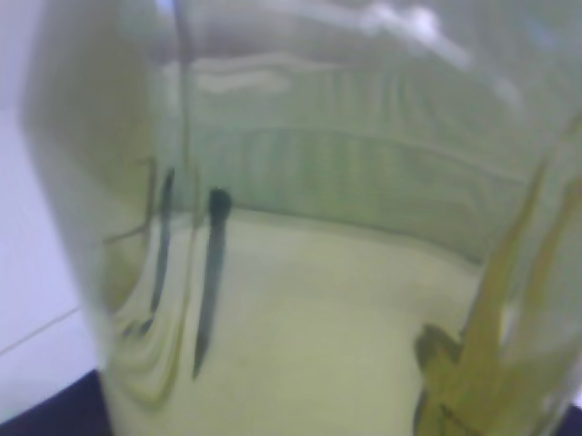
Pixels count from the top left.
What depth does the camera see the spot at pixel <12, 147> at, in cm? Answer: 64.6 cm
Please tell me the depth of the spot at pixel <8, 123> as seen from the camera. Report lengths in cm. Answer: 74.3 cm
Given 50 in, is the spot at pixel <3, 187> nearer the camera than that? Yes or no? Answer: yes
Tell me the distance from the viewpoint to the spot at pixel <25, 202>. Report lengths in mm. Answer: 506 mm
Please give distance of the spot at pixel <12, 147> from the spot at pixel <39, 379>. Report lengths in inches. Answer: 18.6 in
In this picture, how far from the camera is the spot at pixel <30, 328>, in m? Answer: 0.327 m
